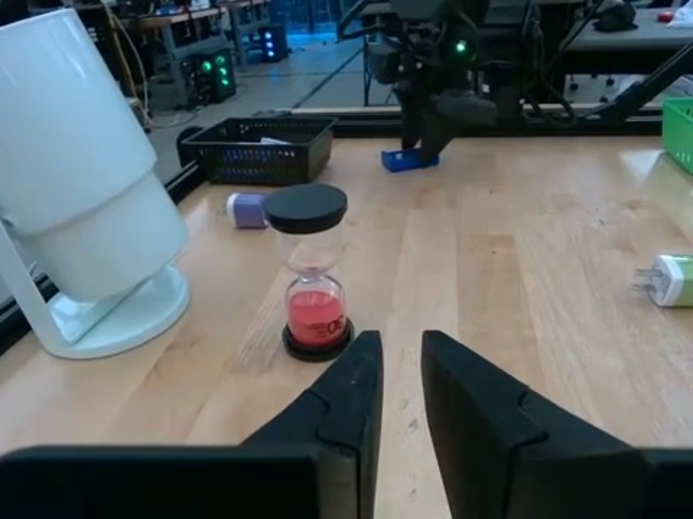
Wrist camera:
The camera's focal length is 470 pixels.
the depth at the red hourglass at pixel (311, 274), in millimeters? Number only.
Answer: 266
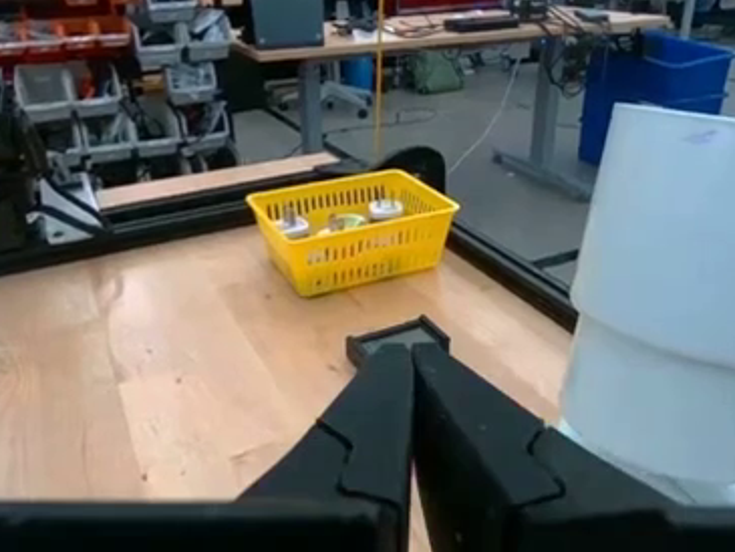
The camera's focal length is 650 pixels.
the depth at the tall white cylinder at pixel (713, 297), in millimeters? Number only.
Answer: 258
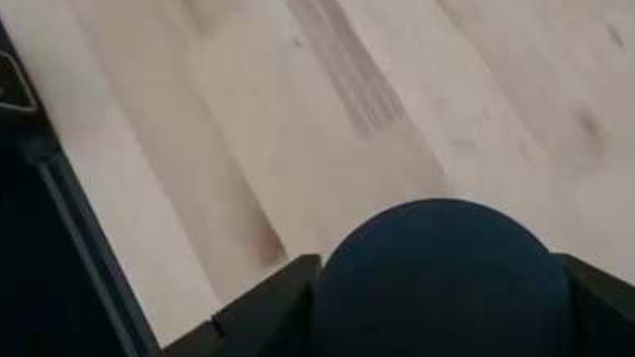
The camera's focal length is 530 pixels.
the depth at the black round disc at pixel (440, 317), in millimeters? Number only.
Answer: 79
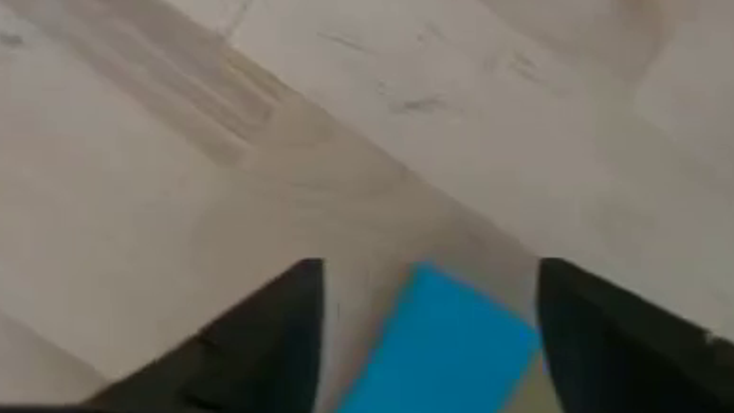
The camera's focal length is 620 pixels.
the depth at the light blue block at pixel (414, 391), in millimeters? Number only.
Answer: 168
